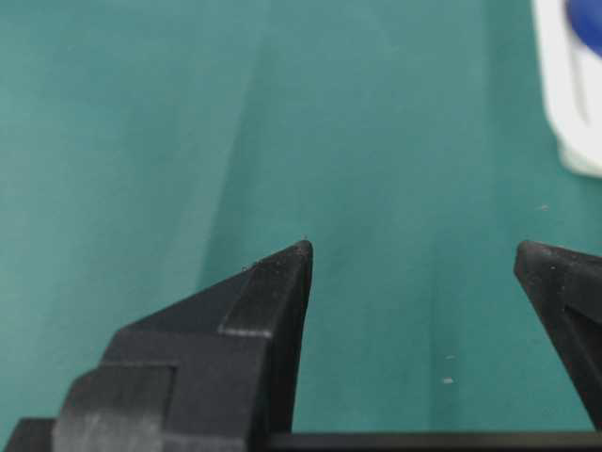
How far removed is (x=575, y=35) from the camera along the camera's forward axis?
334 millimetres

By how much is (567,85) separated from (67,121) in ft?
0.741

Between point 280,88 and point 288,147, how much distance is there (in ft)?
0.118

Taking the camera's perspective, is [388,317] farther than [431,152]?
No

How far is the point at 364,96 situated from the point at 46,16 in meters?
0.168

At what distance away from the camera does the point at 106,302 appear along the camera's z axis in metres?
0.247

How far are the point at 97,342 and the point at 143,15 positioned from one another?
17.6 centimetres

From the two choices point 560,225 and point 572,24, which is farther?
point 572,24

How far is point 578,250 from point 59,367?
0.226 meters

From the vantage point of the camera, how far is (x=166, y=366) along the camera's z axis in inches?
3.17

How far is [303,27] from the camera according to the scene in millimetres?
324

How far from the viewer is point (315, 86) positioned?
30.7 centimetres

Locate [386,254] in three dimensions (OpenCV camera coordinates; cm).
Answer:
(3.9, 0.9, 26.6)

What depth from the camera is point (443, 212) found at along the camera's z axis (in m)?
0.278

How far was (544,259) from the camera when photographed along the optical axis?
14.9 cm

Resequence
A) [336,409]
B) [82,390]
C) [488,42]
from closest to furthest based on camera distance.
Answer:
[82,390], [336,409], [488,42]

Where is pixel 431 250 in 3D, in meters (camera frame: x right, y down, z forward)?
(0.059, 0.007, 0.269)

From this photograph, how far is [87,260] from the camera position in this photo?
255 millimetres

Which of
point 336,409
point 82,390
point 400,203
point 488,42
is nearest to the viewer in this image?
point 82,390

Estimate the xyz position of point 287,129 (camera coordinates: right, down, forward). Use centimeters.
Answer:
(-0.5, -5.1, 29.3)

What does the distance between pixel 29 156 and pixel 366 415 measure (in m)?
0.185

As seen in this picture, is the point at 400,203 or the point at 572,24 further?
the point at 572,24

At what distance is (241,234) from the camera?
0.266 meters
